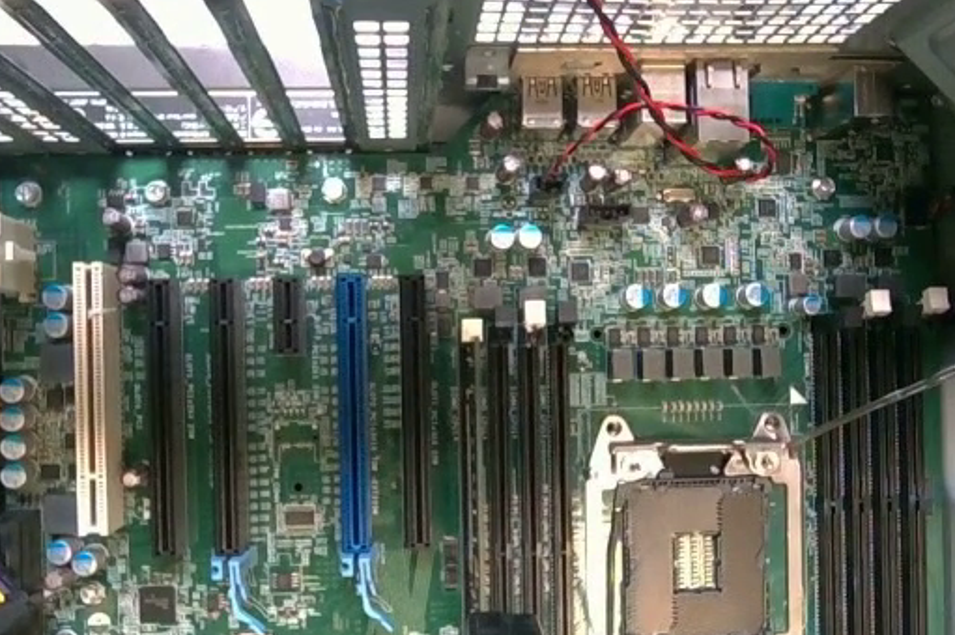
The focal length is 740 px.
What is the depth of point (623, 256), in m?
0.253
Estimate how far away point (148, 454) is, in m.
0.239
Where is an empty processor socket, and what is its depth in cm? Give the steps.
Location: (692, 555)
Edge pixels: (625, 564), (761, 564)
Apparent size = 761 - 625 = 136 px
Real size ≈ 4.8 cm
Depth = focal length × real size / apparent size = 740 × 4.8 / 136 = 26.1 cm
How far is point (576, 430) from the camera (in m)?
0.252
